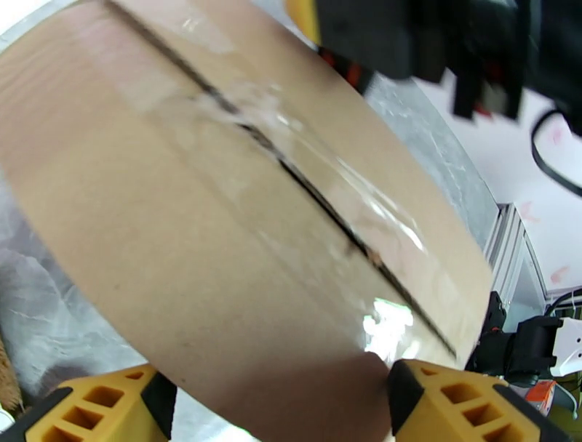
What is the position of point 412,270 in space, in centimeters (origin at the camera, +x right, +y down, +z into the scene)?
(5.0, 1.7, 11.2)

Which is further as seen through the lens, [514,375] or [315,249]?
[514,375]

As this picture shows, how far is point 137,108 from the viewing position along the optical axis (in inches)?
3.07

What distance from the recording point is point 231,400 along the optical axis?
0.245 ft

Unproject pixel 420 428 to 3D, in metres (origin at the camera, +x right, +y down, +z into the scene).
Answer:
(0.038, 0.056, 0.064)

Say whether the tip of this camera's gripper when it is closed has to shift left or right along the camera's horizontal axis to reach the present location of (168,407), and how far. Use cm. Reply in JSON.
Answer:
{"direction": "left", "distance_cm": 4.0}

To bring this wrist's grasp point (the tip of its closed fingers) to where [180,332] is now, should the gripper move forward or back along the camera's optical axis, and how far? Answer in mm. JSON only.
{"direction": "back", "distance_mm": 17}

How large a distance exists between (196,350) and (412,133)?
1.306 ft

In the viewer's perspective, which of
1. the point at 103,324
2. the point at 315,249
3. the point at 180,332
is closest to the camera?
the point at 180,332

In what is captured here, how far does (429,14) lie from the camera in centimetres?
6.5

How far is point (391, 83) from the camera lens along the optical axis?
1.281ft

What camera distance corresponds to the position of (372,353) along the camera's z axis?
0.10m

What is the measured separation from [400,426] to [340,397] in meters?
0.02

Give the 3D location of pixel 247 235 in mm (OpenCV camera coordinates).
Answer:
(-10, 2, 86)

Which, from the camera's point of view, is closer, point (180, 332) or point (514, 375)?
point (180, 332)

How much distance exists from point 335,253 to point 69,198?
8.2 centimetres

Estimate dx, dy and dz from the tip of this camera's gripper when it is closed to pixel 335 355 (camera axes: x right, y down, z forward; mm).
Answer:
(14, -8, 1)

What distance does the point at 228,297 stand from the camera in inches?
3.17

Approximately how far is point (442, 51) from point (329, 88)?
0.05m

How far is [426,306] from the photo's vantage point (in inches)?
4.45

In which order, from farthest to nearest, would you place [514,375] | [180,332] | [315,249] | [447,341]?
[514,375] > [447,341] > [315,249] > [180,332]

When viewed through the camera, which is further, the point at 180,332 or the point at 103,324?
the point at 103,324

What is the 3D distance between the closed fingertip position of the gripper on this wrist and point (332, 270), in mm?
37

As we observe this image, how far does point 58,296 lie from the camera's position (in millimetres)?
191

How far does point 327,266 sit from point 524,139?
0.53m

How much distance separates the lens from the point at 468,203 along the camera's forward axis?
0.40 metres

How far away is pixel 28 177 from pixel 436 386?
12.8cm
